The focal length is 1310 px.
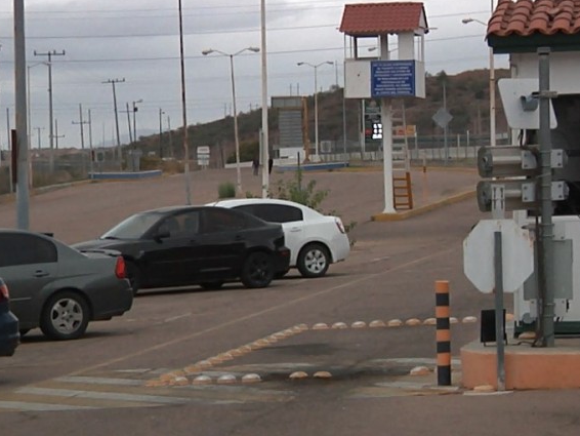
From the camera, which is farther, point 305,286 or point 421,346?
point 305,286

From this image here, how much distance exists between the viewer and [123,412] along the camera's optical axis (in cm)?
1176

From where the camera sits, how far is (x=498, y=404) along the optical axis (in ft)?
36.6

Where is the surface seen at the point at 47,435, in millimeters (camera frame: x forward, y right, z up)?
(10736, -1999, -1791)

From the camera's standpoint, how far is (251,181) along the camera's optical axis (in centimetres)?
7718

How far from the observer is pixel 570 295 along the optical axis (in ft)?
39.8

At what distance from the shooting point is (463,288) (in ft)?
76.6

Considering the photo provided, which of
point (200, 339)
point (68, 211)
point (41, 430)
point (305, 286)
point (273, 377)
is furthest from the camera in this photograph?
point (68, 211)

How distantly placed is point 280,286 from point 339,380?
12.7 m

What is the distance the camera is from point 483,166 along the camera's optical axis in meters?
11.9

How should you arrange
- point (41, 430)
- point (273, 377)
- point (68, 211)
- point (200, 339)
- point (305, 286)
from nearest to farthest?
1. point (41, 430)
2. point (273, 377)
3. point (200, 339)
4. point (305, 286)
5. point (68, 211)

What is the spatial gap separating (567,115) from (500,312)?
310 cm

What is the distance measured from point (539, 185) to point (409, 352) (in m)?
3.77

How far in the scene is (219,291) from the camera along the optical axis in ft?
84.1

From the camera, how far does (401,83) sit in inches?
1798

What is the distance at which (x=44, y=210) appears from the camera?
59814 mm

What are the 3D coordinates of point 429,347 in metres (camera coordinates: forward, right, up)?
(15.73, 1.68, -1.55)

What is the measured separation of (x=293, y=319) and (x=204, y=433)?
30.1 feet

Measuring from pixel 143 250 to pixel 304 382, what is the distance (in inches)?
465

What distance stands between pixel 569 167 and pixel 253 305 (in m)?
9.25

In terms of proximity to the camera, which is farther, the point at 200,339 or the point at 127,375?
the point at 200,339

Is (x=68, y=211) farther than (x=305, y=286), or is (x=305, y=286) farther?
(x=68, y=211)

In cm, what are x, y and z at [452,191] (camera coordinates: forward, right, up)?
(6116, 755, 124)
